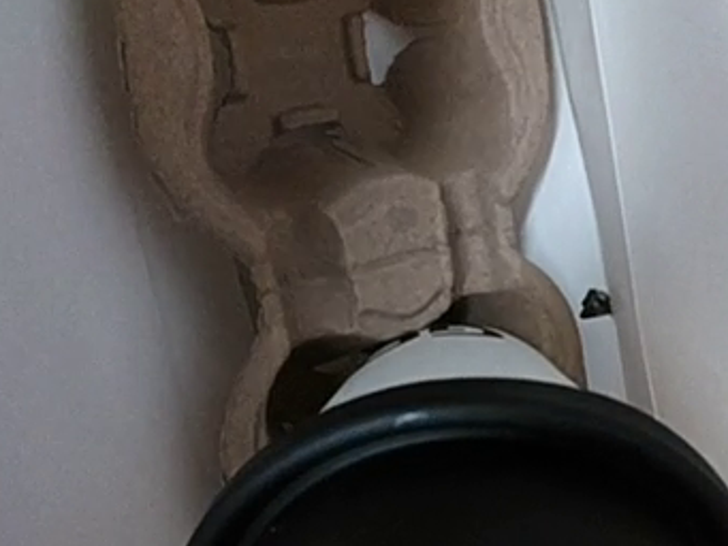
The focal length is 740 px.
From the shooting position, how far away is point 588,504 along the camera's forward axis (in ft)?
0.253

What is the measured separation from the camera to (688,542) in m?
0.081

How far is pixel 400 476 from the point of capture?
0.084m

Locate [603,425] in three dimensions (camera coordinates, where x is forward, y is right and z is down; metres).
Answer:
(0.083, 0.028, 0.018)

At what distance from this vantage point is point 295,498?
0.290ft

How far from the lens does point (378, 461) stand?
0.286 ft

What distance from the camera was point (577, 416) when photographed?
0.083 metres

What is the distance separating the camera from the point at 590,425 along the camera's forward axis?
0.272 ft

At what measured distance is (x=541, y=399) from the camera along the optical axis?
0.084m

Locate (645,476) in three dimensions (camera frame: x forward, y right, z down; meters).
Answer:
(0.083, 0.034, 0.025)

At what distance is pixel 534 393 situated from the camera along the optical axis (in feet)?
0.278

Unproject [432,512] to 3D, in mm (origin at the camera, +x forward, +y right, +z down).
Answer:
(78, 7, 26)
